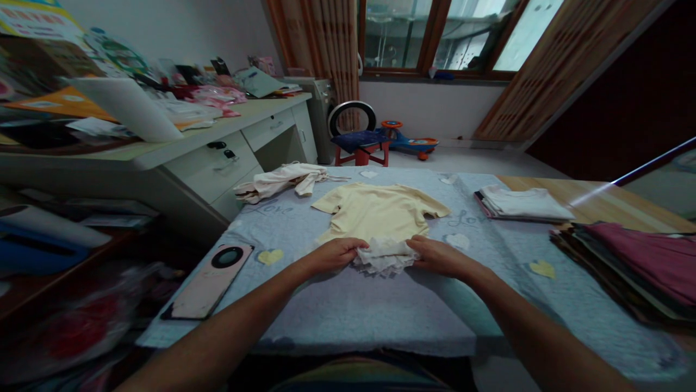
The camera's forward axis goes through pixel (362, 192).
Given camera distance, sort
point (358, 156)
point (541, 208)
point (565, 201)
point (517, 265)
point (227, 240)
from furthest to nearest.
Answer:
point (358, 156), point (565, 201), point (541, 208), point (227, 240), point (517, 265)

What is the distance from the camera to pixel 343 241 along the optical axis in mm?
324

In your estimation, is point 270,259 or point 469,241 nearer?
point 270,259

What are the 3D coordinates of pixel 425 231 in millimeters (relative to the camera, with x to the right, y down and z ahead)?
(166, 135, 446)

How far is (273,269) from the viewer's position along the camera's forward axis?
1.199 ft

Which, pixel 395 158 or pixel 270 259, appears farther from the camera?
pixel 395 158

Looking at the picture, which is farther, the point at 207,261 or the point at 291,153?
the point at 291,153

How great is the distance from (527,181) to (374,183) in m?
0.614

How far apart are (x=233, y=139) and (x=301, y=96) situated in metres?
0.740

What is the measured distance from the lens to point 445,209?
52.2 cm

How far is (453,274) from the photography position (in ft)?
0.913

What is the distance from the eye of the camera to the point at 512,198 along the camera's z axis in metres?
0.503

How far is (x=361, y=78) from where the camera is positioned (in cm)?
172.7

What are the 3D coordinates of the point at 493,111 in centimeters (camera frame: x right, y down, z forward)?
(143.1, -117.8, 183.7)

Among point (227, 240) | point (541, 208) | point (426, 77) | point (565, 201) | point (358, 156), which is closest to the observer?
point (227, 240)

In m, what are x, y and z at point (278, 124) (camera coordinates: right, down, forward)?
(-0.405, -0.440, 0.809)

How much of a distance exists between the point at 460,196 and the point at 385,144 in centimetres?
89.9

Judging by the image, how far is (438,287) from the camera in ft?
1.130

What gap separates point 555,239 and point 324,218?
0.604 metres

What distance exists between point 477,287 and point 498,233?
266 millimetres

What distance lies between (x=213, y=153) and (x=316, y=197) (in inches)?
12.98

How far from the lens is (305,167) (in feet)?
2.040

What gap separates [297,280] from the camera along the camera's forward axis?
27.6 centimetres
